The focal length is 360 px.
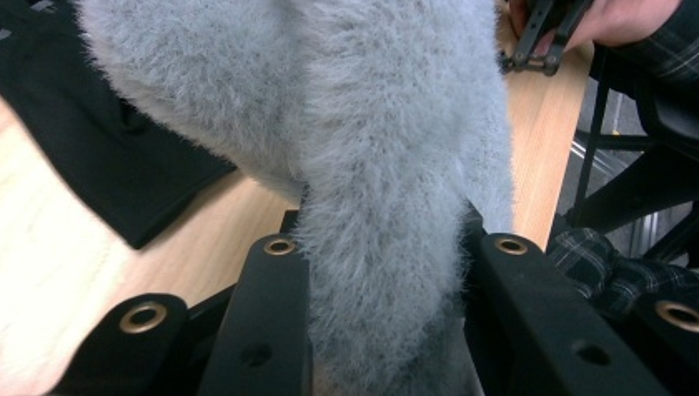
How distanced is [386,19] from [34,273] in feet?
0.679

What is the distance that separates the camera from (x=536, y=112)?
32.3 cm

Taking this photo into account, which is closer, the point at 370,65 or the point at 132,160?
the point at 370,65

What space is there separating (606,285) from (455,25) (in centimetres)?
39.3

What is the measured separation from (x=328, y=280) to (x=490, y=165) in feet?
0.207

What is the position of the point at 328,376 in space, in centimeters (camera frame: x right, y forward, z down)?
(-0.4, 7.7, 3.8)

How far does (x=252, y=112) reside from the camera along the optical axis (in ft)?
0.306

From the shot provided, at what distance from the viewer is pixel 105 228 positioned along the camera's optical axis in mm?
192

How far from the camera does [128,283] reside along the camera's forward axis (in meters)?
0.187

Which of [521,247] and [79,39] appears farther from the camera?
[79,39]

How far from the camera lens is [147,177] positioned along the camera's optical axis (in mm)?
195

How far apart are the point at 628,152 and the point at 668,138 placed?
123.5 cm

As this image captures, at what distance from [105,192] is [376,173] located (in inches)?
6.85

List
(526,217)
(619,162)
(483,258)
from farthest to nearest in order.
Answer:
(619,162), (526,217), (483,258)

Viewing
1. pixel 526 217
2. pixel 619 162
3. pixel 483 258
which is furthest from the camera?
pixel 619 162

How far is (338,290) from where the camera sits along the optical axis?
0.077 m

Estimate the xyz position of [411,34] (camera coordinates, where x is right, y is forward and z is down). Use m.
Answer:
(0.013, 0.077, -0.035)

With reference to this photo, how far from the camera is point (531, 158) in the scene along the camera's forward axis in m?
0.301

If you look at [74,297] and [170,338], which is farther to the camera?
[74,297]

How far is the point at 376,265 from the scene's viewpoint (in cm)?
7.7

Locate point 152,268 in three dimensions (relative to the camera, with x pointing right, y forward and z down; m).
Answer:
(-0.106, 0.192, 0.038)

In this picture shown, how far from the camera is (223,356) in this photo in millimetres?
50

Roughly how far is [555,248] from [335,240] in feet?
1.251
